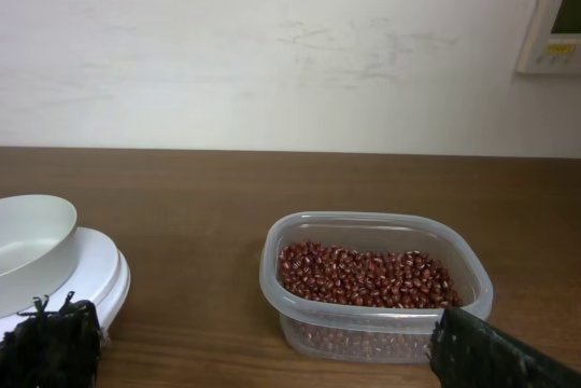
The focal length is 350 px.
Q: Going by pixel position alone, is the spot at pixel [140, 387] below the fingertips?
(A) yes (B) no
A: A
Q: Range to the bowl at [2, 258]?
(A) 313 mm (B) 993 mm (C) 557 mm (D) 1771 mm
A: A
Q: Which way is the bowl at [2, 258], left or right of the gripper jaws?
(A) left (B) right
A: A
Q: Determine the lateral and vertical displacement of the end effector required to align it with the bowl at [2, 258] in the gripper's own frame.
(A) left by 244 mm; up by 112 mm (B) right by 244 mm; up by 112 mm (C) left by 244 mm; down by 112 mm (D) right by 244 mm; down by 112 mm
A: C
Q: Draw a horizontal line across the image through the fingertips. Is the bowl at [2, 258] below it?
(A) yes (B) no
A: B
